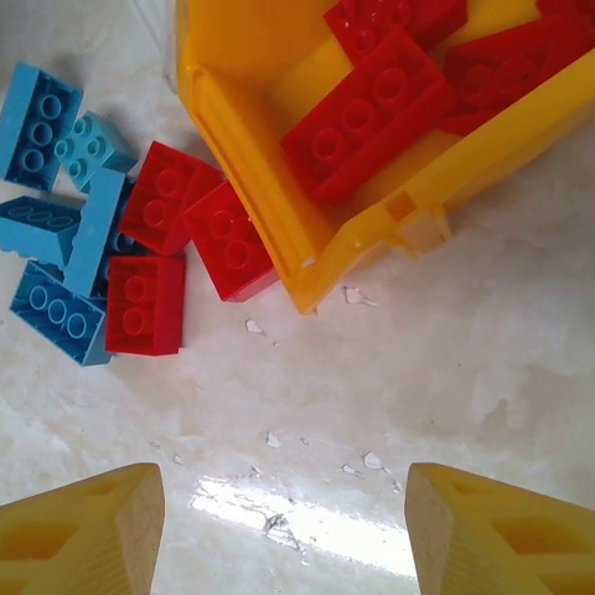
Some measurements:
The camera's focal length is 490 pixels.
Operator: If x-coordinates increased from the right edge toward the left edge, would the blue brick at (40, 105) have a lower x-coordinate than the red lego at (175, 179)?
Robot: no
Operator: In the camera's view, would moving the gripper a little to the left bring it sideways nearer to the red lego at (175, 179)?
Robot: yes
Operator: If the gripper must move toward the blue brick at (40, 105), should it shift left or right in this view?
Robot: left
